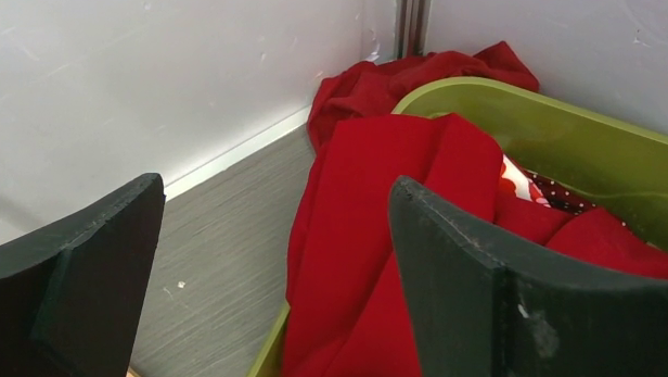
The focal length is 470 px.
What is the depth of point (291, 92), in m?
0.608
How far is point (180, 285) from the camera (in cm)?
53.4
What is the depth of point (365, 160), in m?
0.380
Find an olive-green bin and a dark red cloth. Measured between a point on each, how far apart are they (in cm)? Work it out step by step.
Olive-green bin: at (665, 187), depth ≈ 38.1 cm
Dark red cloth: at (359, 95), depth ≈ 56.0 cm
Offset across the image ≈ 23.9 cm
Depth offset = 56.0 - 38.1 = 17.9 cm
Straight-line distance = √(offset across the image² + depth offset²) = √(23.9² + 17.9²) = 29.9 cm
